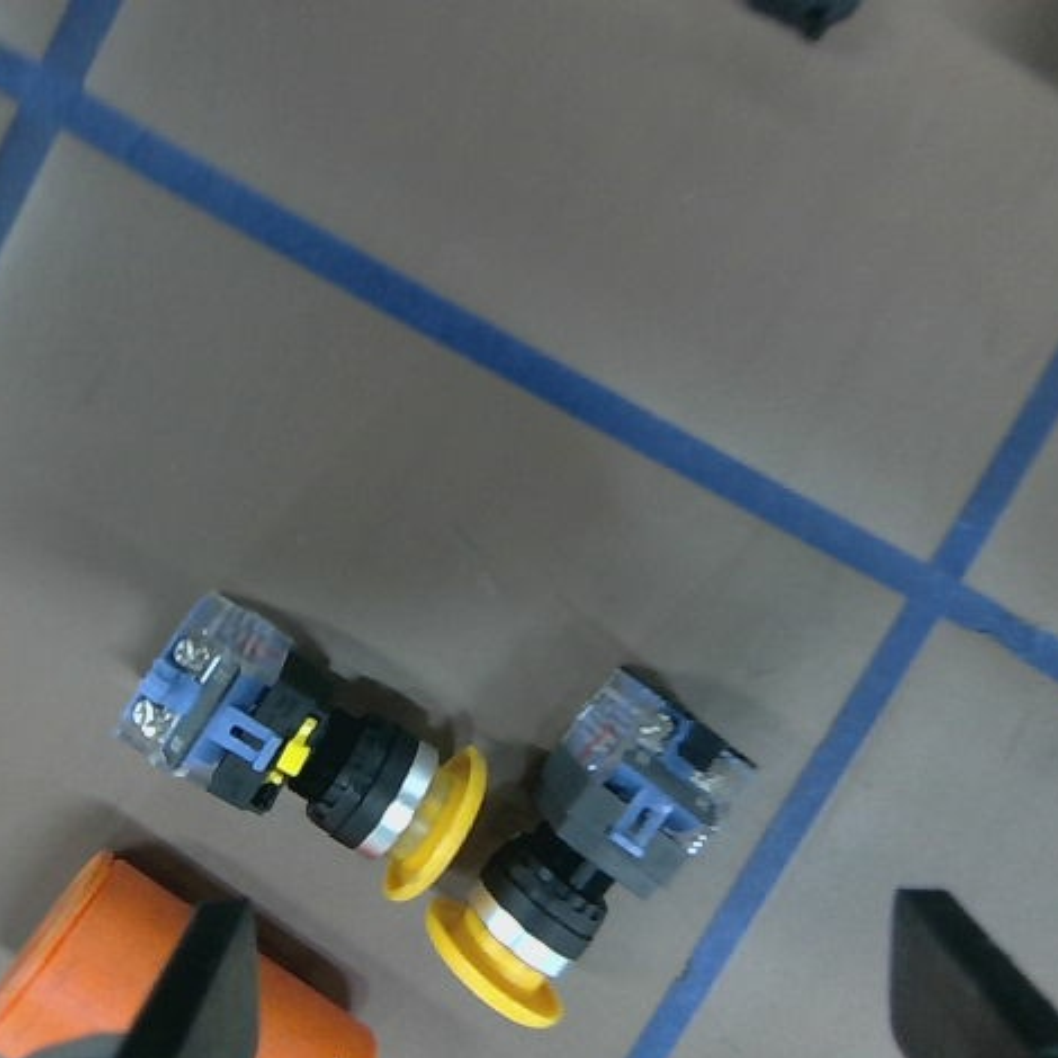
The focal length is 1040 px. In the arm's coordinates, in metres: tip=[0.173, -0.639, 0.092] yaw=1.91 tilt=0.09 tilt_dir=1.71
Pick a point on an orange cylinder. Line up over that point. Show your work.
Orange cylinder: at (79, 980)
Going straight down, the gripper lands at: (502, 721)
Error right in the picture ≈ -0.093 m
Error up in the picture ≈ -0.038 m
Picture right, in the arm's axes = (cos(yaw), sin(yaw)) = (cos(1.91), sin(1.91)) = (-0.333, 0.943)
Picture up, in the arm's axes = (-sin(yaw), cos(yaw)) = (-0.943, -0.333)
Move = error right × picture right + error up × picture up = -0.093 × (-0.333, 0.943) + (-0.038) × (-0.943, -0.333) = (0.067, -0.075) m
Goal = tip + move = (0.173, -0.639) + (0.067, -0.075) = (0.240, -0.714) m
Distance to move = √(0.067² + (-0.075)²) = 0.101 m
Already lined up (within 0.02 m)? 0.101 ≥ 0.02, so no
